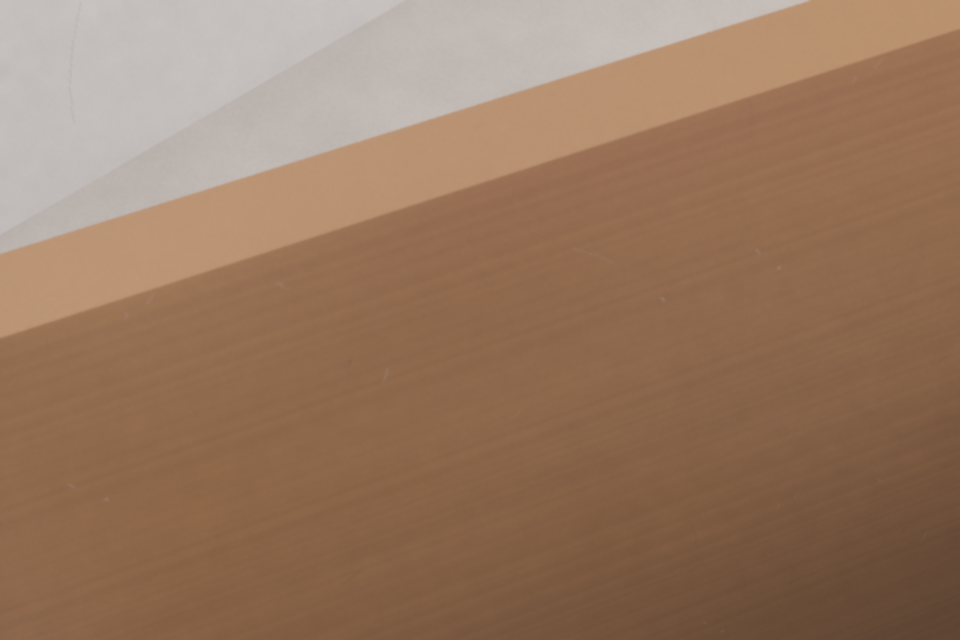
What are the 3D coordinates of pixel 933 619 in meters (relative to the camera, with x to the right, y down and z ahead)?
(0.092, 0.061, 0.464)

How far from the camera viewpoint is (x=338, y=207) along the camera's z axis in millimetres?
299

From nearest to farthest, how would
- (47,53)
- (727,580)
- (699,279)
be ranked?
(699,279), (727,580), (47,53)

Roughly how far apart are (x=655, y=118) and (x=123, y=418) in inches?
3.24

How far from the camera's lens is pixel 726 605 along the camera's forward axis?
0.42 metres

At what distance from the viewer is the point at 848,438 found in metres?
0.39

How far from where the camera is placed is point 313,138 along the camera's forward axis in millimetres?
607

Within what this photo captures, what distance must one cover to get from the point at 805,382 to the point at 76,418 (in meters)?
0.13

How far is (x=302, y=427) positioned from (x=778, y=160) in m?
0.08

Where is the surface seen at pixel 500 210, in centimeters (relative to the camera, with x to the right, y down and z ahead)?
(0.3, -1.5, 30.8)

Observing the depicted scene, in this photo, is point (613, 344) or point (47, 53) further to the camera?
point (47, 53)

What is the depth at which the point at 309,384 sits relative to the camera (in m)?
0.32

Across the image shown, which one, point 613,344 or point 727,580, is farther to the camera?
point 727,580

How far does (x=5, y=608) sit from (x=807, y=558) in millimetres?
158

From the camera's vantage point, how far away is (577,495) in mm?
371

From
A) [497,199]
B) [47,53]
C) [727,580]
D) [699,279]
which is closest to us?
[497,199]

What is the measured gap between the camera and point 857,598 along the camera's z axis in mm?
442

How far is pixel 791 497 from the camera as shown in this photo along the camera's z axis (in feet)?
1.31

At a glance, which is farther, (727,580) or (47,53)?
(47,53)

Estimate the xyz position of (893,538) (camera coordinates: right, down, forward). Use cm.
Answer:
(7.8, 4.1, 42.9)

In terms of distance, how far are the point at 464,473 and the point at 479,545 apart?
0.072 feet

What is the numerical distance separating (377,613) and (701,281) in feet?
0.26

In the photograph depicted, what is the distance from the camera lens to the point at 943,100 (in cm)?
33.1
